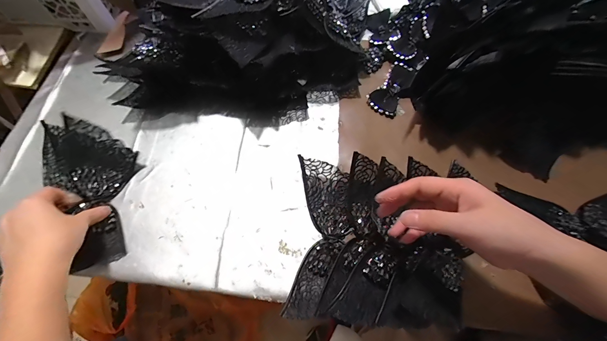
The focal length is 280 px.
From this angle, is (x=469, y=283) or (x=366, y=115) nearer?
(x=469, y=283)

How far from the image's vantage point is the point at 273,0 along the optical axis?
15.73 inches

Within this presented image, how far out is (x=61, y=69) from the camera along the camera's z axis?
1.669ft

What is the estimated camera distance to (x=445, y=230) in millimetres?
252

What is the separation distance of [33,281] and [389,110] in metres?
0.479

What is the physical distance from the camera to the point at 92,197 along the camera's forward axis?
38.5 centimetres

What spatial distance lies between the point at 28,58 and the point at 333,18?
56.5cm

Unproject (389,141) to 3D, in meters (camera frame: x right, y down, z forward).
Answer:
(0.138, -0.047, 0.446)

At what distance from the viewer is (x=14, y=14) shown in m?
0.513

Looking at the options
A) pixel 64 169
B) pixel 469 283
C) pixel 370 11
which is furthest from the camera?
pixel 370 11

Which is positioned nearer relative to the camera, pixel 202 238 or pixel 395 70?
pixel 202 238

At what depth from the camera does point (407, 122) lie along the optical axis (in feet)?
1.450

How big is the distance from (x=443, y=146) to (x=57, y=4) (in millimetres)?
719

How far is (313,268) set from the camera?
0.350 metres

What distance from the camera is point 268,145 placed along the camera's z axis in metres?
0.438

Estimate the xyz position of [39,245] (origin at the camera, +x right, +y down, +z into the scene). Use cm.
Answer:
(-26.0, 7.4, 27.3)

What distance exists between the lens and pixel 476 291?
0.353 metres

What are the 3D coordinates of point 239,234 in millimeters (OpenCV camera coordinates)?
(-87, 88, 380)

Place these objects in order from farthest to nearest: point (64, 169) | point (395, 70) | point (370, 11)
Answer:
1. point (370, 11)
2. point (395, 70)
3. point (64, 169)

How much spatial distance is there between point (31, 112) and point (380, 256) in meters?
0.601

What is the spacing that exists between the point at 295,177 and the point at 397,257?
0.177 m

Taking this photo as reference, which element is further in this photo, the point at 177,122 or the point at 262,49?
the point at 177,122

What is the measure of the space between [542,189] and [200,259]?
0.490 meters
